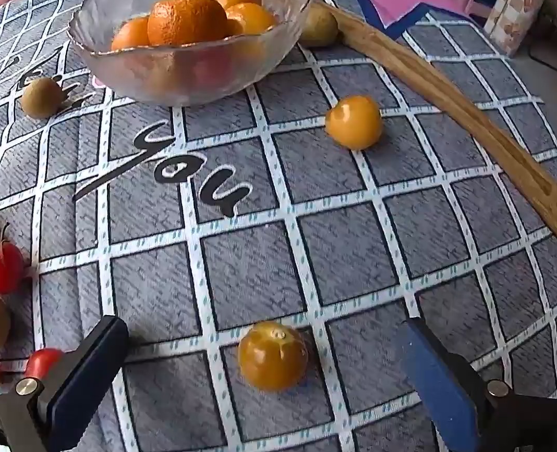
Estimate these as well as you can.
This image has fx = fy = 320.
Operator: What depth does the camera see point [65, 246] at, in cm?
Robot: Approx. 12.0 cm
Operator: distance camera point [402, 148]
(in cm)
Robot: Approx. 14.5 cm
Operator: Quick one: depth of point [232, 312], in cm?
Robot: Approx. 11.4 cm
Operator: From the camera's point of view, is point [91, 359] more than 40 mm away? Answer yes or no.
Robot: Yes
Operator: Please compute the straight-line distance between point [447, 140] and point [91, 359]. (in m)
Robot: Approx. 0.181 m
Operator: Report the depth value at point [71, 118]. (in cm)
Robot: Approx. 14.6 cm
